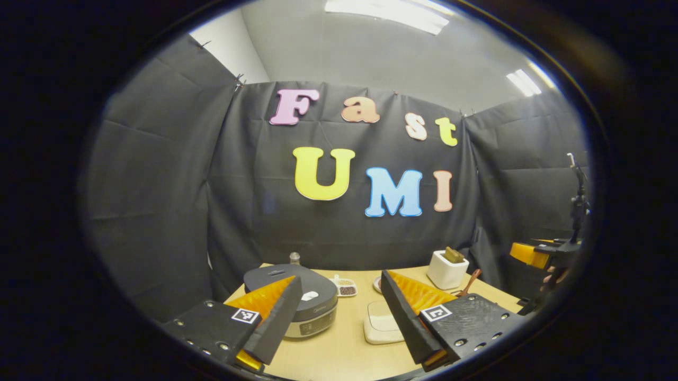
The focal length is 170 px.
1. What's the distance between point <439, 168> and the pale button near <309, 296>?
approx. 1.117 metres
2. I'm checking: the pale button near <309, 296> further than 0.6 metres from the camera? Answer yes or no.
no
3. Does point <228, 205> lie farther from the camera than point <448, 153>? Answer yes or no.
no
